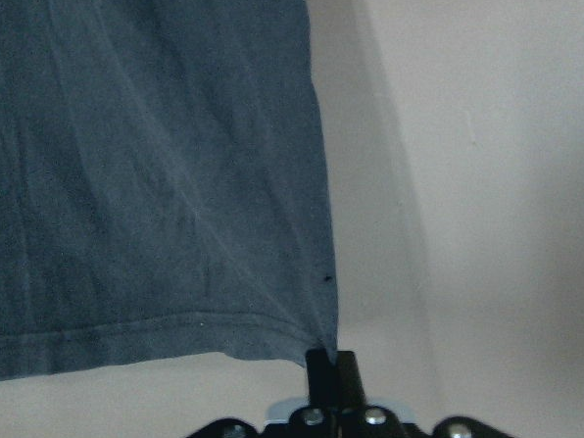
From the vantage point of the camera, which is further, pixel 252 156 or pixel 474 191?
pixel 474 191

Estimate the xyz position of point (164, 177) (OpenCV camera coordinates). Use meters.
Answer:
(-0.065, -0.021, 0.229)

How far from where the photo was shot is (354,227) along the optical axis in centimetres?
25.1

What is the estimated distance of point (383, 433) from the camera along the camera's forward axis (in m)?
0.105

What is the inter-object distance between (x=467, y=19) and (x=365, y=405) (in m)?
0.209

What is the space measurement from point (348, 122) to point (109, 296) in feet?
0.525

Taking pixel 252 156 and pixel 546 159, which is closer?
pixel 252 156

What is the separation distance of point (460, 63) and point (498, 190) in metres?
0.072

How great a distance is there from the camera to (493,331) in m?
0.251

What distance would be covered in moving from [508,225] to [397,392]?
11.1 cm

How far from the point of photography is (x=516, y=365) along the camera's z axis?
0.823 feet

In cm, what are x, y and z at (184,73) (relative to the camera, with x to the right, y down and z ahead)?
(-5.0, -6.8, 21.0)

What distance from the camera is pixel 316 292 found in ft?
0.583

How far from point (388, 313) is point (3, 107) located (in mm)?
234

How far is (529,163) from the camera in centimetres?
24.2

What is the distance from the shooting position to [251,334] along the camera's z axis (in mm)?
229

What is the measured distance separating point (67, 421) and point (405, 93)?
26.9 centimetres

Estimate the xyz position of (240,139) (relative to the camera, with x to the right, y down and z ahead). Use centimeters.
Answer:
(-2.3, -3.6, 20.3)

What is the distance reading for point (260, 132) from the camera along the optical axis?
7.75 inches

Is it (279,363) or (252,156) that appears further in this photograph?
(279,363)

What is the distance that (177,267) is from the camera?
238mm
